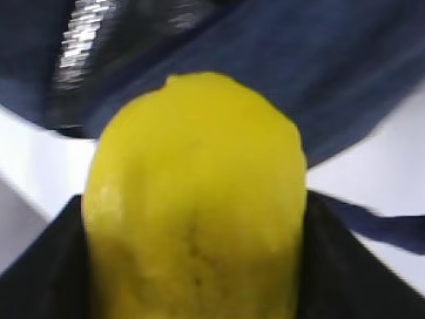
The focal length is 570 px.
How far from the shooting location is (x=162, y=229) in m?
0.096

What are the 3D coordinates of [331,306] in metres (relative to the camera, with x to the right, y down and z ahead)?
(0.018, 0.022, 0.089)

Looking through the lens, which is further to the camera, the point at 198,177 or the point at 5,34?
the point at 5,34

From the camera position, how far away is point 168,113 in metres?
0.100

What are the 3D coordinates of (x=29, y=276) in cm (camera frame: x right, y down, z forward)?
(-2.7, 1.7, 8.7)

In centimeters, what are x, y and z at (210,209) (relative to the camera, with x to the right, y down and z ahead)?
(0.0, 0.8, 9.6)

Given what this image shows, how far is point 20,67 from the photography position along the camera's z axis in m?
0.228

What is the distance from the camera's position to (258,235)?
0.098m

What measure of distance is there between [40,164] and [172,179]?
0.401m

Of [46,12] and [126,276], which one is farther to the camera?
[46,12]

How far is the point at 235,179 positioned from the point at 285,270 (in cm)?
1.9

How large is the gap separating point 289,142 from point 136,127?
1.09 inches

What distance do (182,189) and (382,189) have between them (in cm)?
22.8

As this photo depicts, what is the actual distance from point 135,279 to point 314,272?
0.097 feet

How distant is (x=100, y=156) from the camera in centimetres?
10.3

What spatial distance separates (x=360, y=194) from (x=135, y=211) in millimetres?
235

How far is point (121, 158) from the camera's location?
9.8 cm

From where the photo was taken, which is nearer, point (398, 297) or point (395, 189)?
point (398, 297)

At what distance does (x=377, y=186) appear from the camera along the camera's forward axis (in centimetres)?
30.5

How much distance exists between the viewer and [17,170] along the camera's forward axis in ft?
1.646

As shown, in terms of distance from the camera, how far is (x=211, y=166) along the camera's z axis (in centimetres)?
9.6
